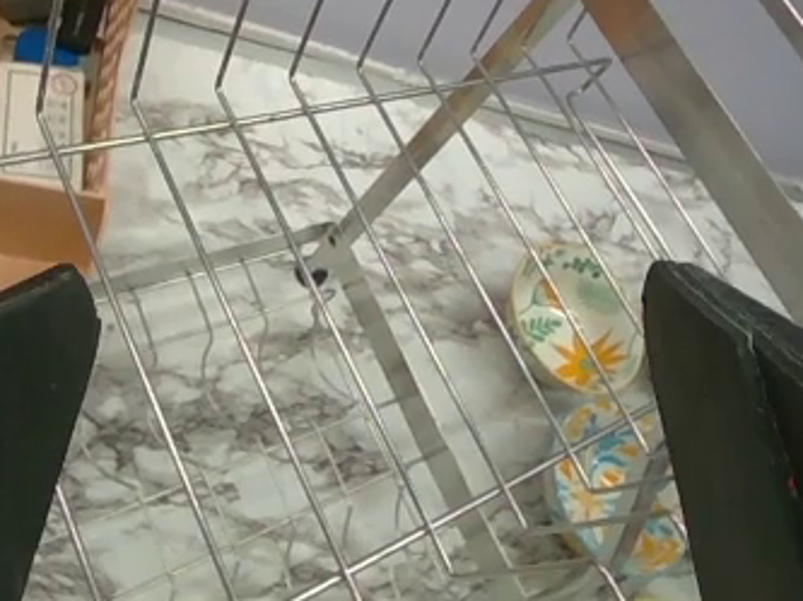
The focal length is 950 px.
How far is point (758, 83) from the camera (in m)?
0.939
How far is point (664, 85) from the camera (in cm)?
40.5
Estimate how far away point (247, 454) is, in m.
0.595
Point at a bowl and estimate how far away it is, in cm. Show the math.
Position in the image: (558, 358)
Edges: (524, 348), (619, 296)
Apparent span = √((619 - 524)² + (348 - 296)²) = 108 px
Real span ≈ 9.0 cm
Depth = focal length × real span / apparent span = 950 × 9.0 / 108 = 79.2 cm
